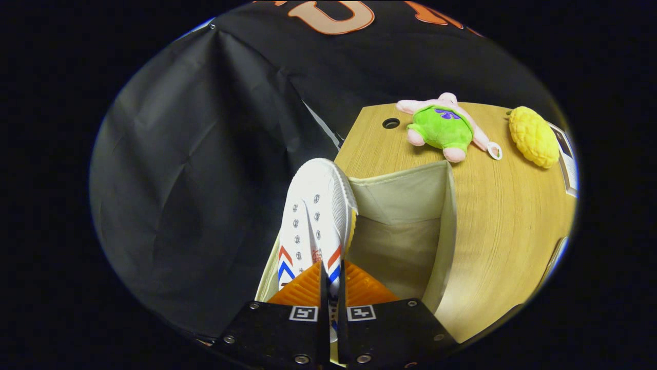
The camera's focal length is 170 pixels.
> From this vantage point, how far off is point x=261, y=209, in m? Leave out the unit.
0.741
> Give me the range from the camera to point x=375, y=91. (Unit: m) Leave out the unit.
0.658
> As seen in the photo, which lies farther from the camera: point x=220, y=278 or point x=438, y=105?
point x=220, y=278
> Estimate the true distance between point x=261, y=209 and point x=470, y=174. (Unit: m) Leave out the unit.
0.800
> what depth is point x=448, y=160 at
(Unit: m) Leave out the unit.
0.290
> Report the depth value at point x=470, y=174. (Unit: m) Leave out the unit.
0.276
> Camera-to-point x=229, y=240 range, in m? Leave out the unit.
0.612
